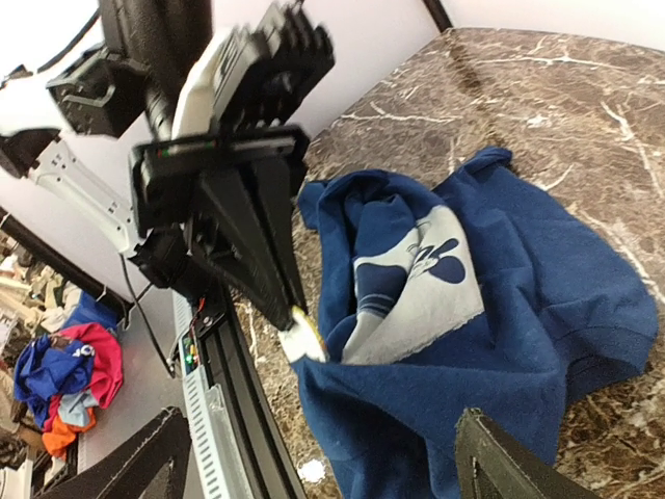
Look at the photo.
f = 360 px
[INFO] the point at (x=313, y=231) z distance from camera: 496 millimetres
[INFO] straight-line distance the point at (x=79, y=278) to the point at (x=147, y=412): 364 millimetres
[INFO] measured depth of the point at (x=487, y=178): 331 millimetres
[INFO] sensor-to-point at (x=23, y=373) distance: 497 millimetres
